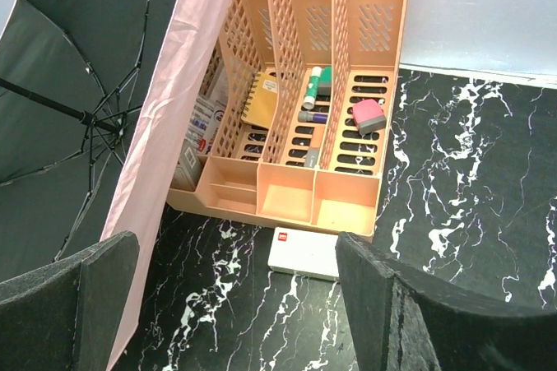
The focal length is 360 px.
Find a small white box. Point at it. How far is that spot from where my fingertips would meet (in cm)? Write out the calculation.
Where the fingertips would meet: at (234, 238), depth ~ 14.9 cm
Small white box: at (302, 252), depth ~ 48.5 cm
Ahead = object depth - fingertip depth = 48.5 - 14.9 = 33.6 cm
Right of the fingertips ~ 7.5 cm
Down from the fingertips ~ 5.8 cm
Total distance = sqrt(ahead**2 + right**2 + down**2) = sqrt(33.6**2 + 7.5**2 + 5.8**2) = 34.9 cm
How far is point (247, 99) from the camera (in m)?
0.62
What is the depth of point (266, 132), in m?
0.63
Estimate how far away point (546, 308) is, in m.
0.42
